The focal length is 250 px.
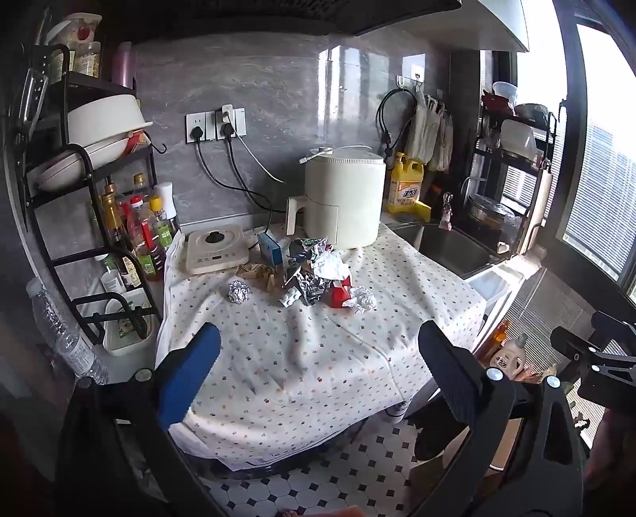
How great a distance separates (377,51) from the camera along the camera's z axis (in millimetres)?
616

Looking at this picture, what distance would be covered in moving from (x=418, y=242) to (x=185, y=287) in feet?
2.714

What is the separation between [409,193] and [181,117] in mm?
839

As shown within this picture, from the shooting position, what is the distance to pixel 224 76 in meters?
0.513

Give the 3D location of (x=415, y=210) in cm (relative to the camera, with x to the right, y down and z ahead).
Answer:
(39.6, -18.1, 92.0)

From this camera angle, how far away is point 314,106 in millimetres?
667

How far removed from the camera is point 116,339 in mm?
331

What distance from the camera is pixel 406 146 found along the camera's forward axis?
0.831m

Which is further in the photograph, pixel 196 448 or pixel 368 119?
pixel 368 119

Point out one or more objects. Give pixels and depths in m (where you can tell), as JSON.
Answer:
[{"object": "red carton", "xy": [340, 294], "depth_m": 0.475}, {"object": "induction plate", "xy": [215, 249], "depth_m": 0.618}, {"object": "water bottle", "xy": [68, 338]}, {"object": "white air fryer", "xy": [344, 201], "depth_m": 0.594}, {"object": "foil ball", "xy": [239, 292], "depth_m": 0.475}, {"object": "dotted tablecloth", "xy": [302, 358], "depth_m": 0.372}]

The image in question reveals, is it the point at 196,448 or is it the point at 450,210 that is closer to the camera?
the point at 196,448

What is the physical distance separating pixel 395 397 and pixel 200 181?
77.5 centimetres

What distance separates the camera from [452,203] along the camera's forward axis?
853mm

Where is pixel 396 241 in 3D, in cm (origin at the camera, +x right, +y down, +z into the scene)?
(23.7, -4.0, 70.2)

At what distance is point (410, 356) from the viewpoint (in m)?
0.407

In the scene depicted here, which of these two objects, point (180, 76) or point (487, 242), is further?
point (487, 242)

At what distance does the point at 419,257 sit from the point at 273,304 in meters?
0.420

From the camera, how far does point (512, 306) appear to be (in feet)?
2.726
